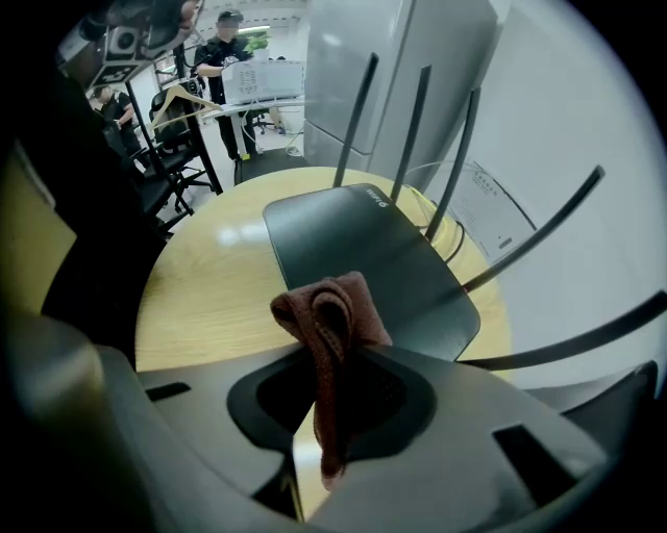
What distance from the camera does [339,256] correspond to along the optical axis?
0.521 ft

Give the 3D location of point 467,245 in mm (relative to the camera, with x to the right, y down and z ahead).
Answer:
(269, -38, 262)

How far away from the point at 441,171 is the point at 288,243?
0.67m

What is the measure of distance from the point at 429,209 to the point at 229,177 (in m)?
2.03

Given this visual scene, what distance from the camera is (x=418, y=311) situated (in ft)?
0.46

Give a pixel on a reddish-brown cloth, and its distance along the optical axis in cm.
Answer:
(331, 318), 9.4 cm

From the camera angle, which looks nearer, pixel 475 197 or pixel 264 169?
pixel 475 197

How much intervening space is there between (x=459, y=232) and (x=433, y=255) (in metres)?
0.18

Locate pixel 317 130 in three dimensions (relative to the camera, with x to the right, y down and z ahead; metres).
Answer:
(-0.085, -0.632, 0.608)

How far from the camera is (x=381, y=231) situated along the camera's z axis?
183 millimetres

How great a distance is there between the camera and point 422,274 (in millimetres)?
161

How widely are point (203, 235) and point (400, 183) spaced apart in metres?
0.31

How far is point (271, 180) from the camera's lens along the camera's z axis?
283 millimetres

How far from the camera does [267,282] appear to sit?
0.597ft

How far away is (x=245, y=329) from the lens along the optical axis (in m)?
0.15

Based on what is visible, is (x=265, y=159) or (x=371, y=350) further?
(x=265, y=159)

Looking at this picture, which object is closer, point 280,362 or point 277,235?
point 280,362

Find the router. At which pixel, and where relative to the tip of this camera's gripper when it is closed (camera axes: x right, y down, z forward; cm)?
[366, 260], offset (3.9, -5.6, 5.4)

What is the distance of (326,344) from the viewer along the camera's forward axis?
87mm
